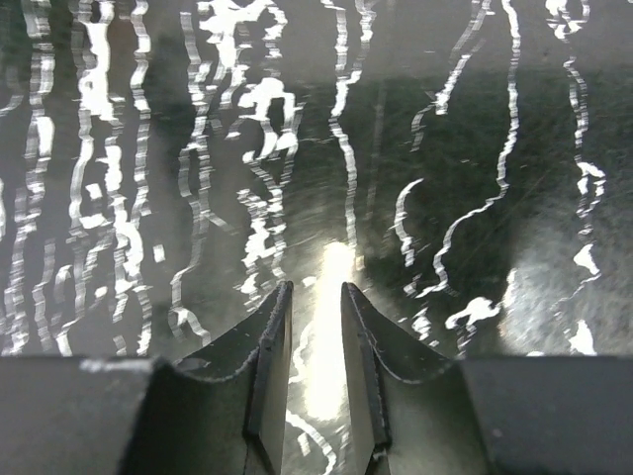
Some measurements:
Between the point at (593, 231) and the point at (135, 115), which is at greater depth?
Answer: point at (135, 115)
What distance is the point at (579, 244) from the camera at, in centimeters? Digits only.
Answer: 15.6
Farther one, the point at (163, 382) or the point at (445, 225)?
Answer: point at (445, 225)
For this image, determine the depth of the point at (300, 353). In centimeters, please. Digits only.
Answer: 20.5
